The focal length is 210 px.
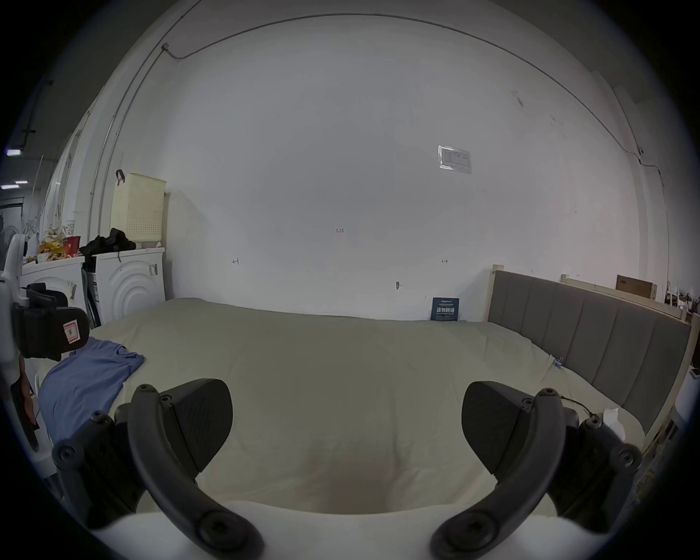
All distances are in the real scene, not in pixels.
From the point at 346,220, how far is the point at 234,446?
1.071 metres

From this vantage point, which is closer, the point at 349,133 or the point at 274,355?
the point at 274,355

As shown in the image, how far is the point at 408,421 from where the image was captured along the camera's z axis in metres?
0.377

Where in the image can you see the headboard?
[590,332]

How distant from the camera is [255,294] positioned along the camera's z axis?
46.21 inches

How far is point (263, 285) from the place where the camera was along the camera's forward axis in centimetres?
116.4

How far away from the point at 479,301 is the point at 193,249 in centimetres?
192.2

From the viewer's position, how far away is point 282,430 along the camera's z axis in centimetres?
33.2

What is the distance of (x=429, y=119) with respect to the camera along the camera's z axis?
983 mm

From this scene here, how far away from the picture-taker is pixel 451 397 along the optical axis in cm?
44.3

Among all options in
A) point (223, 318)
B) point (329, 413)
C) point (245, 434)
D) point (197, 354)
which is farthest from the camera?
point (223, 318)

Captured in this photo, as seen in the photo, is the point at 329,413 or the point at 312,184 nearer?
the point at 329,413

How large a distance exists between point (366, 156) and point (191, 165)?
1265 mm

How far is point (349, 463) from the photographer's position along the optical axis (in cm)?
27.2

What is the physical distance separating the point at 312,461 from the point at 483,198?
56.67 inches

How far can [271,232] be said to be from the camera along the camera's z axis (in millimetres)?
1123

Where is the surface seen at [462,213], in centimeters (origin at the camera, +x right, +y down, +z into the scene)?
(66.4, -39.5, 106.7)

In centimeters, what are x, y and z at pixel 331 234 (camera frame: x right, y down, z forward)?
(-10.3, -24.9, 111.4)
